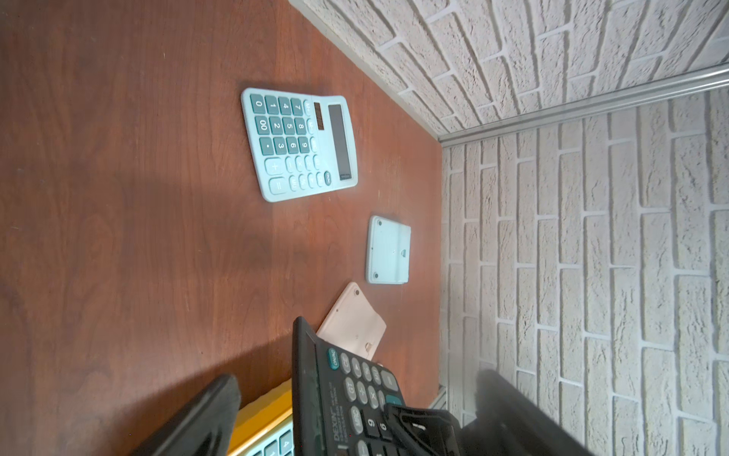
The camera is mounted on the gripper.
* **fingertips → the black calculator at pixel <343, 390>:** 108mm
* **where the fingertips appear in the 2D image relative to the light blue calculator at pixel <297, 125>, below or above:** below
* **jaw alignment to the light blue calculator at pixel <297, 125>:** 78mm left; 57mm up
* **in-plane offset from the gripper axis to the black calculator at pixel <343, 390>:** 12mm left; 91mm down
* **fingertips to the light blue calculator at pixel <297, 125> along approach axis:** 287mm
